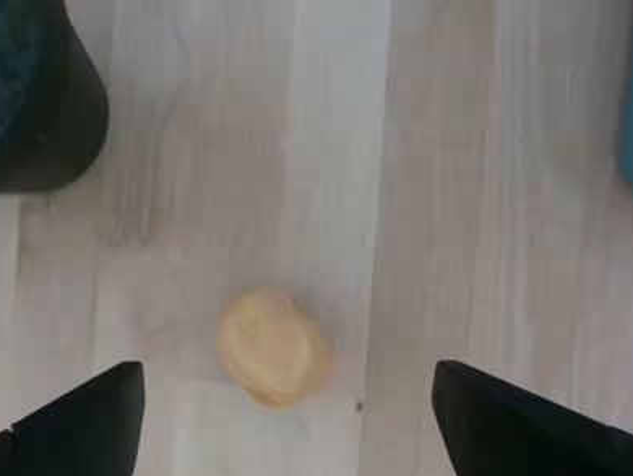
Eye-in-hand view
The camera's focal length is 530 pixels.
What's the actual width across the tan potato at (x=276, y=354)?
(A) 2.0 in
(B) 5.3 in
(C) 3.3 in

(A)

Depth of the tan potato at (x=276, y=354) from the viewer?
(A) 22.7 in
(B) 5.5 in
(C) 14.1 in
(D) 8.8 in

(D)

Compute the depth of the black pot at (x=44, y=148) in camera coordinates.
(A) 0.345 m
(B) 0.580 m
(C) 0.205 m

(C)

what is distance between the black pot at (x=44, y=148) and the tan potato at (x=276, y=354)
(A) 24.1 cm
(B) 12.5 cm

(B)

